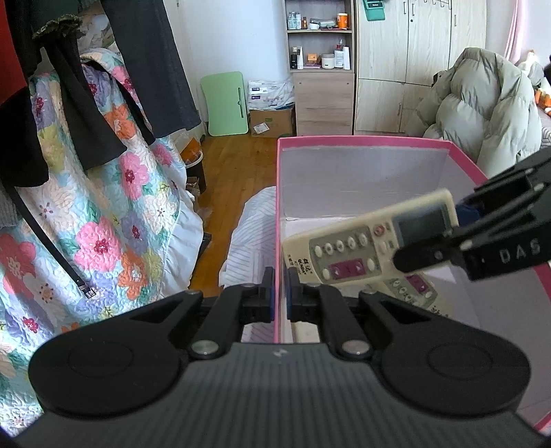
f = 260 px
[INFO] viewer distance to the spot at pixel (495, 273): 8.2 cm.
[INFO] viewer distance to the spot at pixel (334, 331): 6.6 cm.
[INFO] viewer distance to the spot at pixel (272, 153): 193.8 cm.
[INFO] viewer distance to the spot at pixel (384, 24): 129.8 cm.
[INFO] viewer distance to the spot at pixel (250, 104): 194.3 cm.
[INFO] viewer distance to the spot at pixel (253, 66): 187.3 cm.
